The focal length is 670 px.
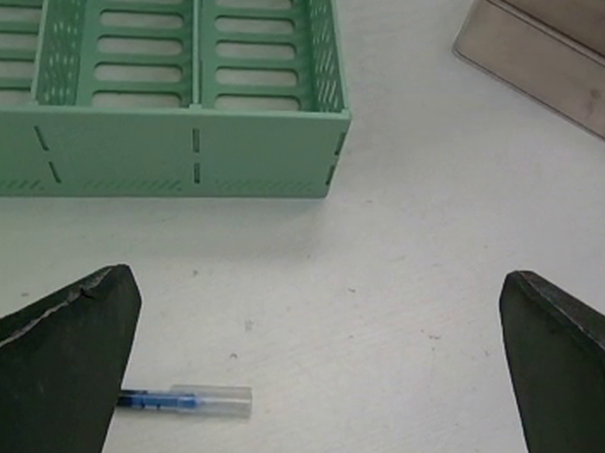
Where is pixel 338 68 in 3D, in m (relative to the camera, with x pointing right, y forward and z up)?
(0.020, 0.374, 0.089)

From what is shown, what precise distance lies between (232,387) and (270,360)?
26 mm

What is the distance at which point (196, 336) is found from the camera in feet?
1.268

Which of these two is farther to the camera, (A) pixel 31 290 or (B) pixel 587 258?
(B) pixel 587 258

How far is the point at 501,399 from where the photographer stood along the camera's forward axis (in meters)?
0.391

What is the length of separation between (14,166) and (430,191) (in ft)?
0.840

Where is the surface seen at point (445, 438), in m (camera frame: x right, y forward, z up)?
(0.081, 0.377, -0.120)

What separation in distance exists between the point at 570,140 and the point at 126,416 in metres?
0.355

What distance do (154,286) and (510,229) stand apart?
23.3 centimetres

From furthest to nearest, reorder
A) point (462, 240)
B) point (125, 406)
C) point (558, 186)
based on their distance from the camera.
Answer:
point (558, 186) → point (462, 240) → point (125, 406)

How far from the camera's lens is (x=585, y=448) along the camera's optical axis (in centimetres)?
9.7

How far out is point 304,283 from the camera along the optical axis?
409mm

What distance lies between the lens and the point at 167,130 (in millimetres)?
357

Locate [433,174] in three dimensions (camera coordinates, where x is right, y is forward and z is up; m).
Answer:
(0.090, 0.455, 0.036)

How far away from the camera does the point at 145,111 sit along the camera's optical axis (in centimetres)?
34.4

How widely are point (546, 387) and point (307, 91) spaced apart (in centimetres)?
37.1

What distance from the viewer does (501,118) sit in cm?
48.4

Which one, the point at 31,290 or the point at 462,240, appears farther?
the point at 462,240

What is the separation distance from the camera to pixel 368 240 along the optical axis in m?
0.427

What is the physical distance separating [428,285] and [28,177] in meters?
0.247

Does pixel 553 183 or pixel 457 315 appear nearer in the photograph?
pixel 457 315

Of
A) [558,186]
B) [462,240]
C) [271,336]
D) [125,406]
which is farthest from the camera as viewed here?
[558,186]

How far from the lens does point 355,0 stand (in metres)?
0.516
